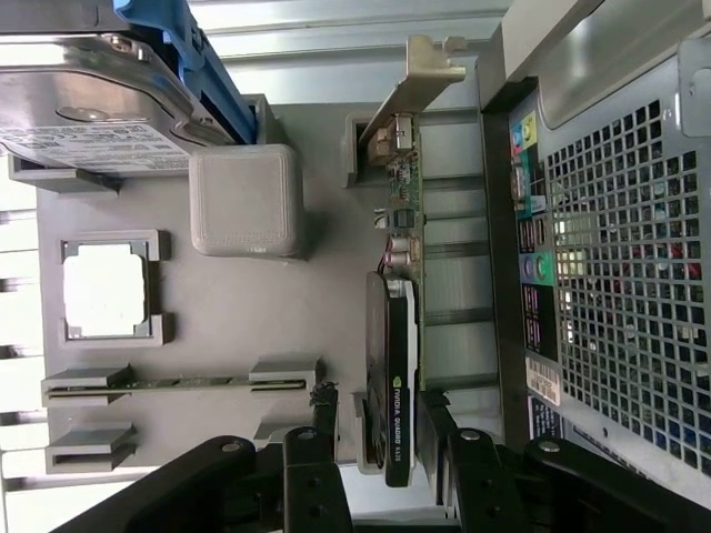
50 cm: is point <277, 21> farther than that from the camera? Return a boolean.
False
which is deeper point <313, 109> or point <580, 46>
Point <313, 109>
Which is more close to camera, point <530, 403> or point <217, 202>?
Point <217, 202>
how far away is point <566, 354> from the camera in this shot
(in cm)
20.0 cm
Let me know the depth of point <247, 505>. (in cm)
9.9 cm
